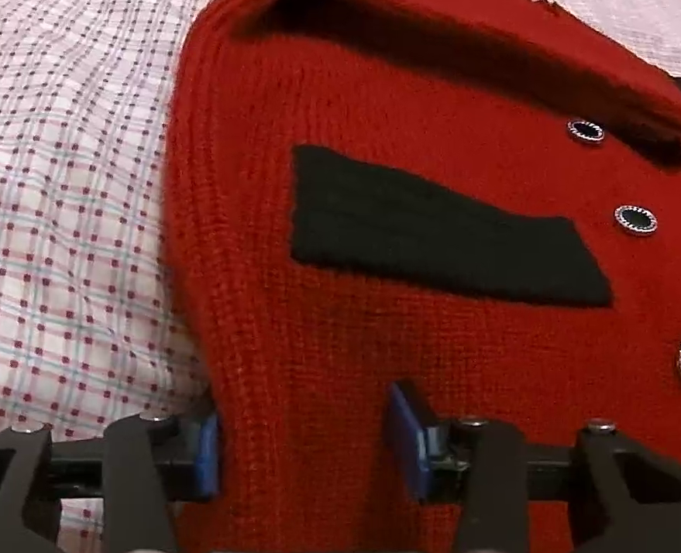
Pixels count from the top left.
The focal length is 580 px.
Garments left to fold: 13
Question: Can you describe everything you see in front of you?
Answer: A red knitted garment with a black pocket-like strip and dark buttons with silvery rims is lying on a pale checked cloth. My two gripper fingers, dark with blue pads, reach in from the bottom of the view, over the garment's edge.

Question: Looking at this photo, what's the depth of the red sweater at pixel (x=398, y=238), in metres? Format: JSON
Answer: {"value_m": 0.175}

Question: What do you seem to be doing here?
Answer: I seem to be handling a knitted garment, perhaps to fold or straighten it.

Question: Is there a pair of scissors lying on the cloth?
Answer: No, I don't see any scissors.

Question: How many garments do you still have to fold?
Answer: 13 garments.

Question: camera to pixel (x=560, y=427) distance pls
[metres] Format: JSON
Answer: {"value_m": 0.162}

